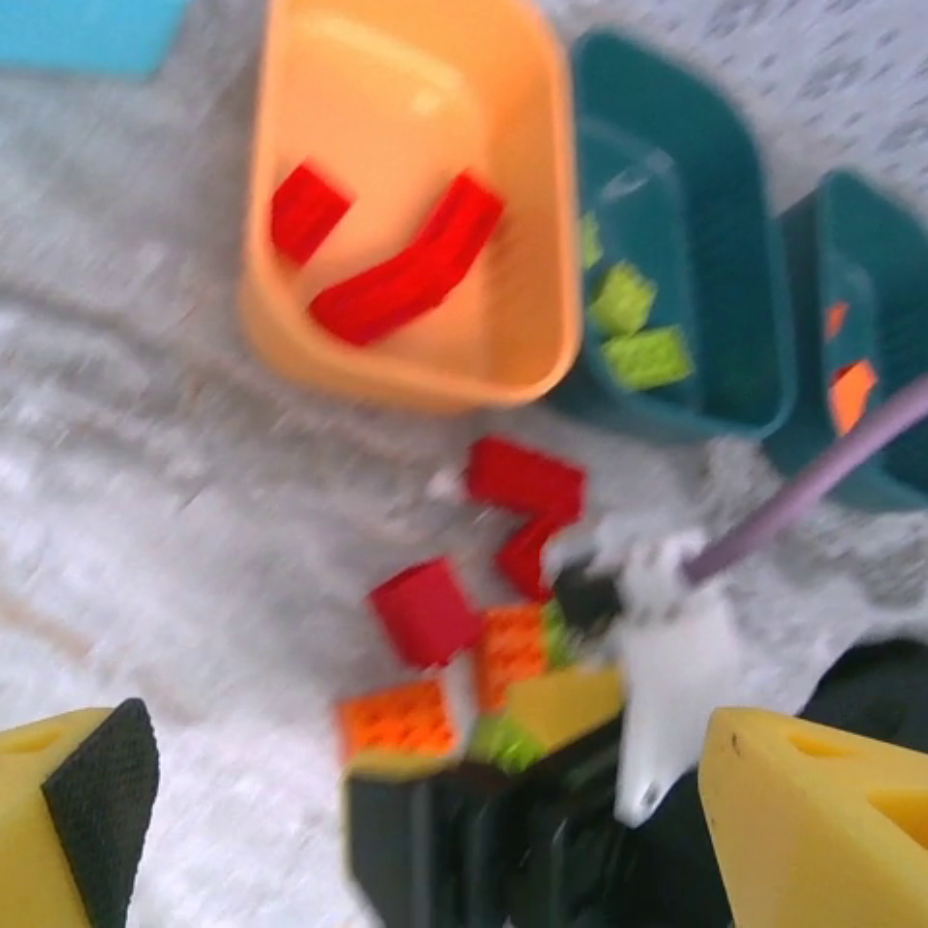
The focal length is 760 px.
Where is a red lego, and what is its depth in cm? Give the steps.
Location: (430, 619)
Edge pixels: (403, 571), (451, 659)
Span in the image = sqrt((451 - 403)^2 + (659 - 571)^2) = 100 px
Physical span: about 4.4 cm
Distance = focal length * physical span / span in the image = 760 * 4.4 / 100 = 33.4 cm
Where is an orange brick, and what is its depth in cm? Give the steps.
Location: (405, 720)
Edge pixels: (342, 736), (446, 715)
Span in the image = sqrt((446 - 342)^2 + (736 - 715)^2) = 106 px
Physical span: about 4.8 cm
Distance = focal length * physical span / span in the image = 760 * 4.8 / 106 = 34.4 cm
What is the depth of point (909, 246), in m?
0.592
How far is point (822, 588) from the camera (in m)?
0.520
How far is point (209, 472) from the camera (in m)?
0.334
